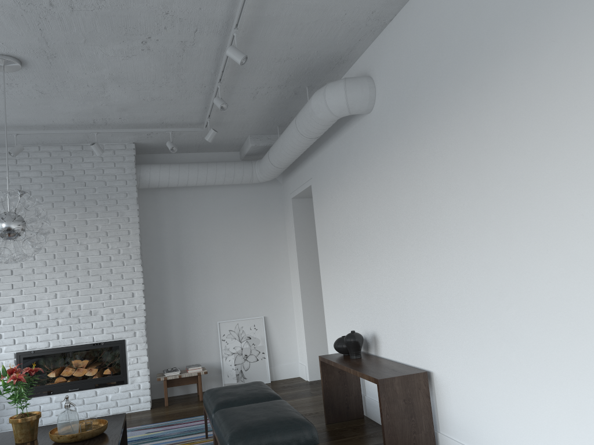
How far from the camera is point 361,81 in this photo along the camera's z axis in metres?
4.25

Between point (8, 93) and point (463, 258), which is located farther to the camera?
point (8, 93)

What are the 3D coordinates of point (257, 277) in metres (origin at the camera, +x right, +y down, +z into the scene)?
(-0.55, 0.76, 7.15)

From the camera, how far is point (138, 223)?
6256mm

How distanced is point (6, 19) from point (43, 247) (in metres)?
3.23

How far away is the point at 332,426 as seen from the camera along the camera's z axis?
466 cm

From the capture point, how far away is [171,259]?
688 centimetres

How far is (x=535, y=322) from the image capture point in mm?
2623

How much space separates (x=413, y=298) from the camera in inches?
152

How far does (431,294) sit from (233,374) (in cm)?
398

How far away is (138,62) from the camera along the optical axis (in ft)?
13.7

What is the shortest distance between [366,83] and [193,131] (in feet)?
7.94

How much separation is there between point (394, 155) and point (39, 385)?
4684 millimetres

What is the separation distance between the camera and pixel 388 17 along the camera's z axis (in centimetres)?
384

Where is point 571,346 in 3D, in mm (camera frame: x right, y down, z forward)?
(1283, 579, 2403)

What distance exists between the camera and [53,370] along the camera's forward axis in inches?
229

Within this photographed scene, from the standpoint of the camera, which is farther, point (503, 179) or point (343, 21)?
point (343, 21)

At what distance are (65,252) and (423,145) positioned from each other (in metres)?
4.43

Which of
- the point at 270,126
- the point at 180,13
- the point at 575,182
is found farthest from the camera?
the point at 270,126

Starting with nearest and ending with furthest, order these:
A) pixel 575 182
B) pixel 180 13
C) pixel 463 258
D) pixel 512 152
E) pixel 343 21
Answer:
pixel 575 182
pixel 512 152
pixel 463 258
pixel 180 13
pixel 343 21

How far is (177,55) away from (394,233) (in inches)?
88.5

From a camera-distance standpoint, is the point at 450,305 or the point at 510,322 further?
the point at 450,305

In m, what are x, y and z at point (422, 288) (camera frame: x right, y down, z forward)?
(0.91, 0.48, 3.71)
